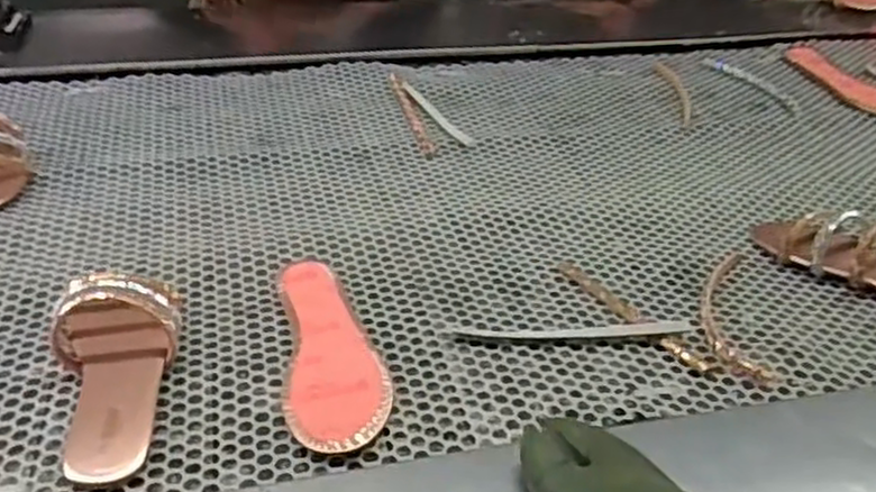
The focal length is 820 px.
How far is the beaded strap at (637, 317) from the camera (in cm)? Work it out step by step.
Edges: (560, 263), (708, 371)
Actual size ~ 17.8 cm
Size in pixels = sqrt((708 - 560)**2 + (371 - 263)**2) = 183 px
Distance = focal length * actual size / size in pixels = 820 * 17.8 / 183 = 79.8 cm
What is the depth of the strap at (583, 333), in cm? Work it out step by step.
Edges: (443, 333), (690, 324)
Actual size ~ 22.8 cm
Size in pixels = sqrt((690 - 443)**2 + (333 - 324)**2) = 247 px
Distance = focal length * actual size / size in pixels = 820 * 22.8 / 247 = 75.7 cm
